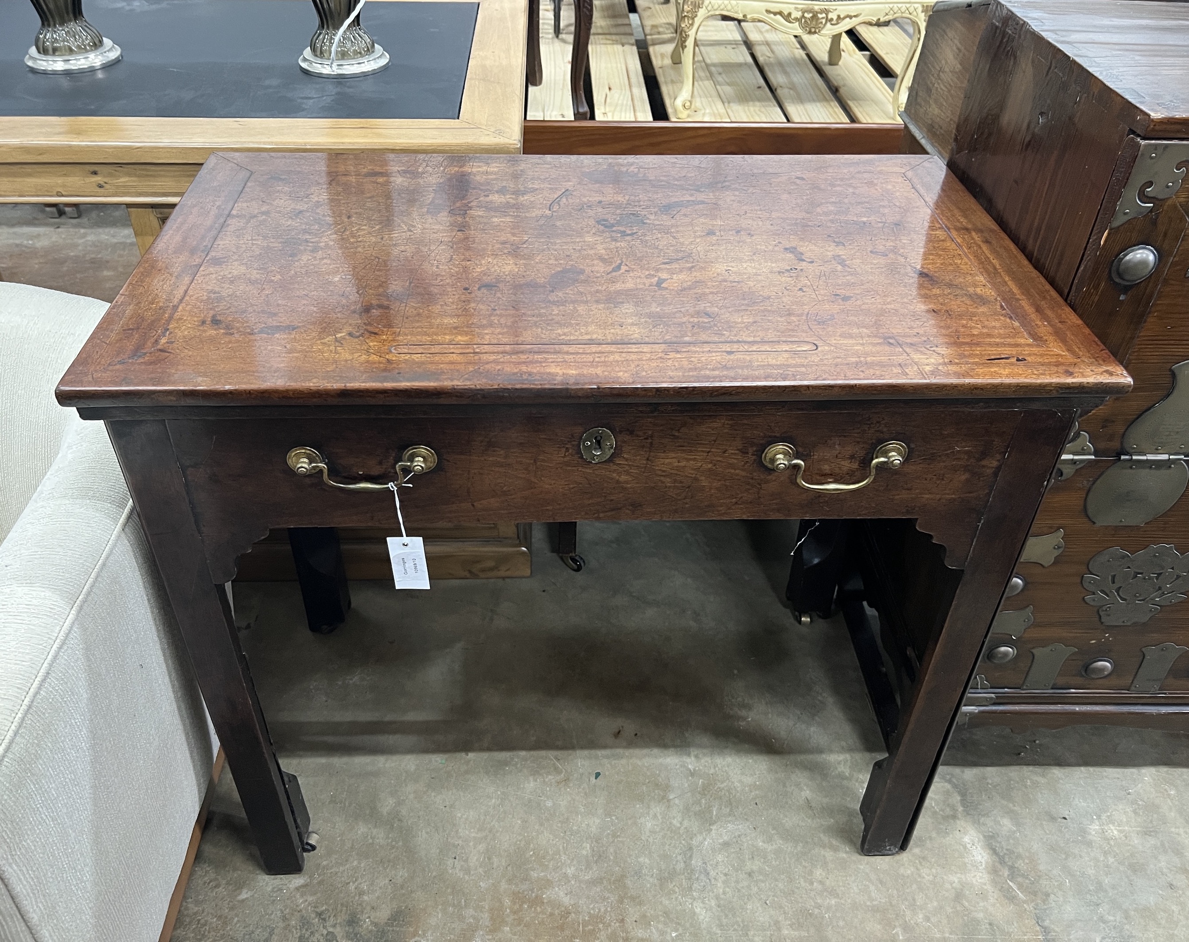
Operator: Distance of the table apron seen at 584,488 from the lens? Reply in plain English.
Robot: Looks like 42.5 inches.
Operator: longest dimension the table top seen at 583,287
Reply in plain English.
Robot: Roughly 33.6 inches.
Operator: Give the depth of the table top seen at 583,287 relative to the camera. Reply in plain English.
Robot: I'd estimate 43.9 inches.
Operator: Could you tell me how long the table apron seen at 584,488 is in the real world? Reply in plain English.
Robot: Around 28.3 inches long.
